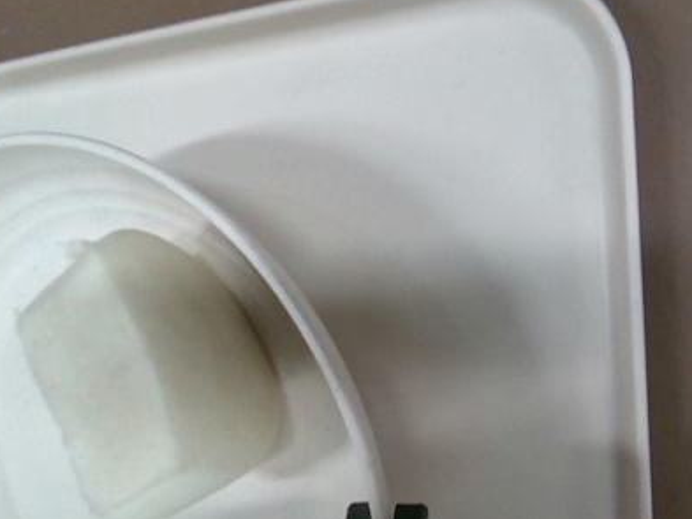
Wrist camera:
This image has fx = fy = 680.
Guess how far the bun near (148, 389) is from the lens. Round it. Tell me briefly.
It's roughly 0.18 m from the lens.

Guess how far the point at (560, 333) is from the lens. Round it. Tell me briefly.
It's roughly 0.18 m from the lens.

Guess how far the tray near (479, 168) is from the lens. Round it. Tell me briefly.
It's roughly 0.18 m from the lens.

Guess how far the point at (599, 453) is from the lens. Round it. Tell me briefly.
It's roughly 0.17 m from the lens.

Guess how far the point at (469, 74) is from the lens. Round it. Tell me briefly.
It's roughly 0.18 m from the lens.

